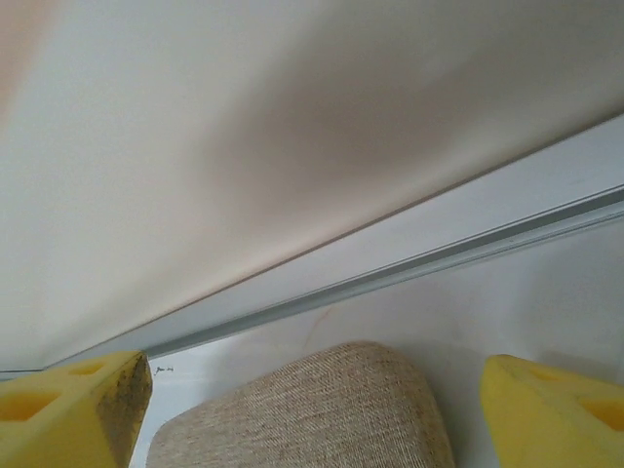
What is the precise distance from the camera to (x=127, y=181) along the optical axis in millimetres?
123

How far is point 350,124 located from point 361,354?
0.211ft

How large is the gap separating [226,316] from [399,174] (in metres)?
0.142

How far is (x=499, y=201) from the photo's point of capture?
0.385ft

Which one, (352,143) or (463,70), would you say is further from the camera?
(352,143)

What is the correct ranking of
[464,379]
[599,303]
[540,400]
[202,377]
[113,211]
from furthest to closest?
[202,377]
[113,211]
[464,379]
[599,303]
[540,400]

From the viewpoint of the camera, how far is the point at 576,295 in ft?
0.315

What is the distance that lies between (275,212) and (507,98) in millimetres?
87

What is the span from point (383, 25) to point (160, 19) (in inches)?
1.71

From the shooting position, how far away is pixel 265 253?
7.40 inches

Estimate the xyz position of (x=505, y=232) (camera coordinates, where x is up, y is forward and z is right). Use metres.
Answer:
(0.000, 0.114, 0.059)

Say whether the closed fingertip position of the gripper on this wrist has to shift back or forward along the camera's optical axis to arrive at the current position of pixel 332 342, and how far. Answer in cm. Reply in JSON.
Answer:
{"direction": "forward", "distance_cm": 6.1}

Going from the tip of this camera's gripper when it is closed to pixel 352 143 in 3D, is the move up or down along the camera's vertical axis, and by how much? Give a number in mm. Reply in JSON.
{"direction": "up", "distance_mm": 60}

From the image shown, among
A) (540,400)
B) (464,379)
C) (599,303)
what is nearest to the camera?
(540,400)

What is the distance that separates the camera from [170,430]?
0.159 m

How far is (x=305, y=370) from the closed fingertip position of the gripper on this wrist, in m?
0.023

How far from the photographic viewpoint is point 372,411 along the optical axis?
0.326ft

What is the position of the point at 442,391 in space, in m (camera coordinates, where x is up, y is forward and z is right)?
(-0.049, 0.117, 0.041)

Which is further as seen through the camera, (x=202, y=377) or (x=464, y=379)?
(x=202, y=377)

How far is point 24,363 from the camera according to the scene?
54.6 centimetres

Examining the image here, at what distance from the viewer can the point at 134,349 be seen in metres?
0.329

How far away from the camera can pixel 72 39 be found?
0.075m

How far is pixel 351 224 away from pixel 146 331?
0.749ft

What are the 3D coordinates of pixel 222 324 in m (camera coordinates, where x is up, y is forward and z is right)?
(-0.055, 0.227, -0.051)

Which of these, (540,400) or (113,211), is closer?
(540,400)

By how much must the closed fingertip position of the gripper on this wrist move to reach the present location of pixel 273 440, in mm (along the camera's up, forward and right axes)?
(-28, 20, -12)

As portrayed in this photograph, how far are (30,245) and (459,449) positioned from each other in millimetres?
183
